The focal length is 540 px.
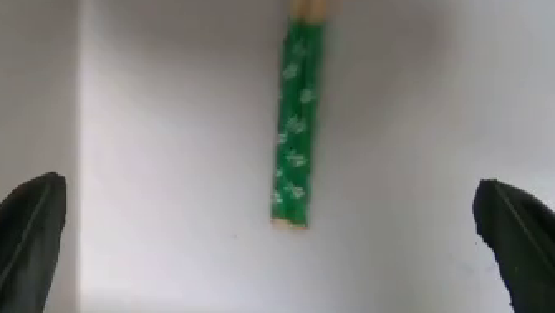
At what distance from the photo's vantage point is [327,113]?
0.215 meters

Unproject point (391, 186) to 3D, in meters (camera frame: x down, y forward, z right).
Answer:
(0.012, 0.218, 0.045)

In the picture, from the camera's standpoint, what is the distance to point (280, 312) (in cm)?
22.4

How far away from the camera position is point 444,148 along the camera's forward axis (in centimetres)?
21.6

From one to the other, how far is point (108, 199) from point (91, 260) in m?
0.029

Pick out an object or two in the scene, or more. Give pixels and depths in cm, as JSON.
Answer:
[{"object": "chopsticks", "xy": [299, 108], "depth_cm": 21.0}]

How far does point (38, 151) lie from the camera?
0.188m

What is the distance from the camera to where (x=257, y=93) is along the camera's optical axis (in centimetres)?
21.6

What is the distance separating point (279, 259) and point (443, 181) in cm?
7.2

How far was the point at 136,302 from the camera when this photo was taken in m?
0.227

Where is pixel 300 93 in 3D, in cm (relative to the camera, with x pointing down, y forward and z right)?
(-2.4, 20.9, 0.8)

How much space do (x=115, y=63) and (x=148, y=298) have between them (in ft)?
0.328

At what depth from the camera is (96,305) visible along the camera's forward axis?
0.227m

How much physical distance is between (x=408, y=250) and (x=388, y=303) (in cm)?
2.3

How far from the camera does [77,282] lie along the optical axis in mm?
225
